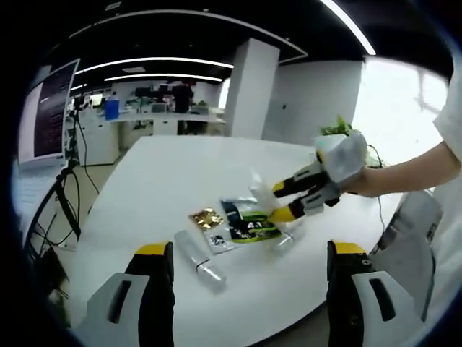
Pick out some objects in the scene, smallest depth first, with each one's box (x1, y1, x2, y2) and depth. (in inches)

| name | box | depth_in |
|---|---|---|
| clear plastic bottle | [174, 231, 226, 291] | 7.3 |
| black green snack bag | [221, 198, 281, 243] | 13.7 |
| white cabinet | [153, 120, 178, 135] | 77.3 |
| computer monitor | [152, 103, 167, 113] | 114.4 |
| computer monitor | [190, 105, 209, 115] | 127.4 |
| computer monitor | [135, 87, 152, 98] | 144.3 |
| computer monitor | [159, 85, 169, 94] | 147.0 |

